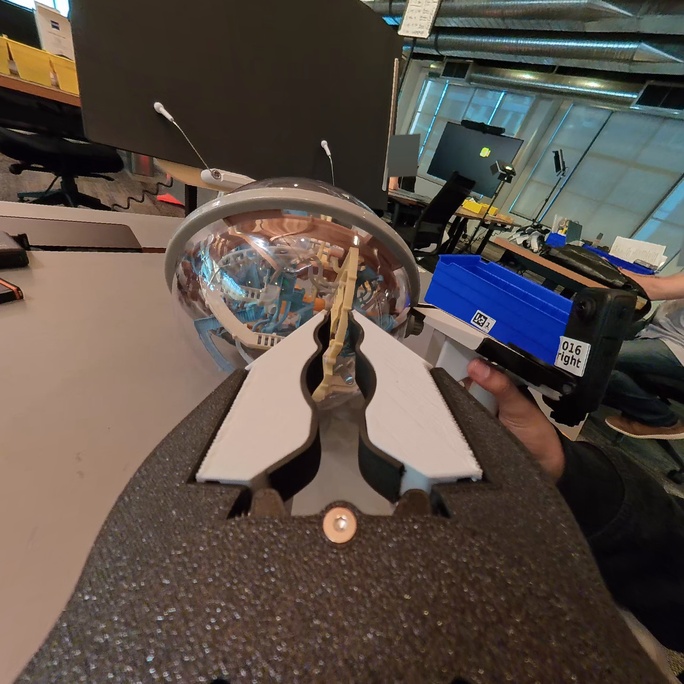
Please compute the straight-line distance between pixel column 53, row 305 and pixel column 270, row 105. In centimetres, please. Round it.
about 39 centimetres
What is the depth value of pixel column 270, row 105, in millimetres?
about 422 millimetres
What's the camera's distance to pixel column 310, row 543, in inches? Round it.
about 2 inches
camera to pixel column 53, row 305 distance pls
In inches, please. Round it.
about 12 inches
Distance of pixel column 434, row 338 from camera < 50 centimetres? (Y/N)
Y
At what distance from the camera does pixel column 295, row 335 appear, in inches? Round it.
about 4 inches
